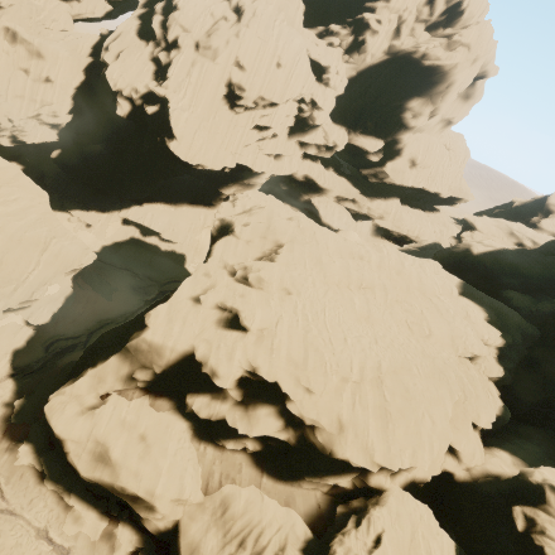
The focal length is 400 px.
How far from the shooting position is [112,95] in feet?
170

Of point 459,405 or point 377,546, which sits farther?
point 459,405

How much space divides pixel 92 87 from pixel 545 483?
204 feet

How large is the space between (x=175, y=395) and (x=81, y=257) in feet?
74.4

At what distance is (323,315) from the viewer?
96.8 ft

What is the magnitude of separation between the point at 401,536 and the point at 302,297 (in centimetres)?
1547

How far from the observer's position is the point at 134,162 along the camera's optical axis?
177 ft

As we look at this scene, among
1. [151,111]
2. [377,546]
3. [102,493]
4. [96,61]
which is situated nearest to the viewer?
[377,546]

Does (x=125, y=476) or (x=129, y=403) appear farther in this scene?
(x=129, y=403)

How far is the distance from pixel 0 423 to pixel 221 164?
39.3 meters

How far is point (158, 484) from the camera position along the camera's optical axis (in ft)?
74.7

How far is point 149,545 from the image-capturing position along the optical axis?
23.0 metres

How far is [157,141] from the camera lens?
49961 mm

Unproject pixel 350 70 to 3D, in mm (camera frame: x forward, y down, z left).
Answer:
(66901, -35180, -12093)

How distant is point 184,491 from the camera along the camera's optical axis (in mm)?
22917

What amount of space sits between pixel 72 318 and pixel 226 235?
18.8 metres

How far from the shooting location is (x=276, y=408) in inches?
979

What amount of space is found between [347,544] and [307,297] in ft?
50.6

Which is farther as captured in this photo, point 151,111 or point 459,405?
point 151,111

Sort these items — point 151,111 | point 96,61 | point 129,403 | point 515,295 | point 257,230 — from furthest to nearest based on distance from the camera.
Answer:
point 96,61
point 151,111
point 515,295
point 257,230
point 129,403

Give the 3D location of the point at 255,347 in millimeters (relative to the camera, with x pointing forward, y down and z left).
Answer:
(26335, 4429, 1505)

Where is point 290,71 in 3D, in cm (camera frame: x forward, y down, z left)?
(5623, -2966, -179)

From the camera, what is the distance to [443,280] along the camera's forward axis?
37.6 m
